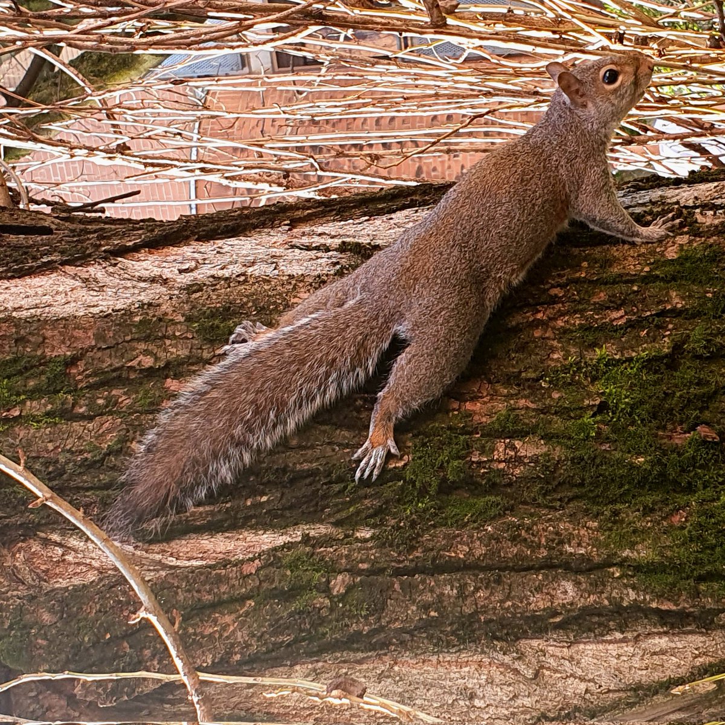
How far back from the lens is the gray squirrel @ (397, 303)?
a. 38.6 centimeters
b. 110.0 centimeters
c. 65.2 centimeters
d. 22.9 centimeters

c

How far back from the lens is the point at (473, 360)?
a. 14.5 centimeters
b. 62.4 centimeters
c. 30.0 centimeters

b

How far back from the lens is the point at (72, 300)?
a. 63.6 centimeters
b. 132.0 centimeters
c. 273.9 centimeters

a

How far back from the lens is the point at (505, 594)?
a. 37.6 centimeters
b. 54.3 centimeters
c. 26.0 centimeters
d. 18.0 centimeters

b

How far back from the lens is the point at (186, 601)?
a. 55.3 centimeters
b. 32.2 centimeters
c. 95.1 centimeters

a

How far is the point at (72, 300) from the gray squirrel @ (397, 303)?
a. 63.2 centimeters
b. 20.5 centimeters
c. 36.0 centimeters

b

